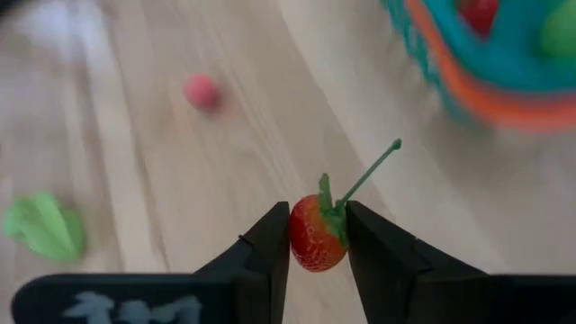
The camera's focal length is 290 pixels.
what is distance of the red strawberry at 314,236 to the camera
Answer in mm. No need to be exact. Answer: Approx. 89 millimeters
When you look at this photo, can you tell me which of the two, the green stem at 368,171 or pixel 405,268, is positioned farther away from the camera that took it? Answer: The green stem at 368,171
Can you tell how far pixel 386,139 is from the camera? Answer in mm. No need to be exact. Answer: Approx. 212 millimeters
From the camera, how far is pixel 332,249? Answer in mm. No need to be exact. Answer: Approx. 89 millimeters
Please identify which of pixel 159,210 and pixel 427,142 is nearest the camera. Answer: Pixel 427,142
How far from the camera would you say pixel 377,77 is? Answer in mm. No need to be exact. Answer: Approx. 226 millimeters
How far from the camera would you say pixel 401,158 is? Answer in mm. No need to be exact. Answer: Approx. 206 millimeters
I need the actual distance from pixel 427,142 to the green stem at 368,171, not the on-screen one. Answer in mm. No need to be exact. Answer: Approx. 45 millimeters
